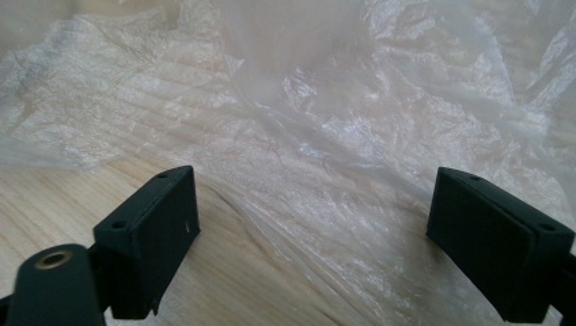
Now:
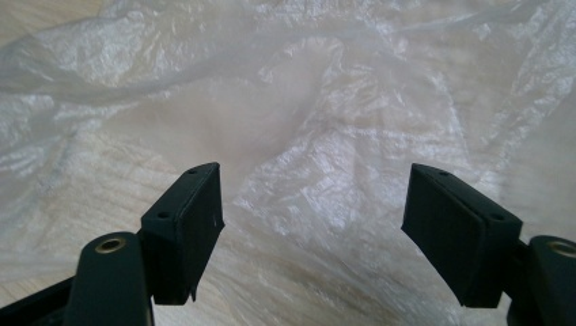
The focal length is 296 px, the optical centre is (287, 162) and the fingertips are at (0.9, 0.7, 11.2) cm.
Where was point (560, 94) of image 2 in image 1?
out of view
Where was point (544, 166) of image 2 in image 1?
out of view
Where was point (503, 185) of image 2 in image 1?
[550, 126]
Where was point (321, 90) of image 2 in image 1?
[356, 10]
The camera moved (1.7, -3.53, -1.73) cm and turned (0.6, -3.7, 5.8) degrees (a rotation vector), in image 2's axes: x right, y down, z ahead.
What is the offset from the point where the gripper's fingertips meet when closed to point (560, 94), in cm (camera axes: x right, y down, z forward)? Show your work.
In image 1: out of view, so can't triangulate
Depth by eye ≈ 14.6 cm
Right of the camera = (x − centre x) × depth / focal length = (560 − 287) × 14.6 / 296 = 13.5 cm
Down from the camera = (y − centre y) × depth / focal length = (94 − 162) × 14.6 / 296 = -3.4 cm
Offset = (right, down, depth) − fingertips = (13.5, -3.4, 14.6) − (0.9, 0.7, 11.2) = (12.6, -4.1, 3.4) cm
Between the fingers? no
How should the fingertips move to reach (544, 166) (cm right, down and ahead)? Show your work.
In image 1: out of view, so can't triangulate
Depth by eye ≈ 13.2 cm
Right of the camera = (x − centre x) × depth / focal length = (544 − 287) × 13.2 / 296 = 11.5 cm
Down from the camera = (y − centre y) × depth / focal length = (166 − 162) × 13.2 / 296 = 0.2 cm
Offset = (right, down, depth) − fingertips = (11.5, 0.2, 13.2) − (0.9, 0.7, 11.2) = (10.6, -0.5, 2.0) cm
Between the fingers? no
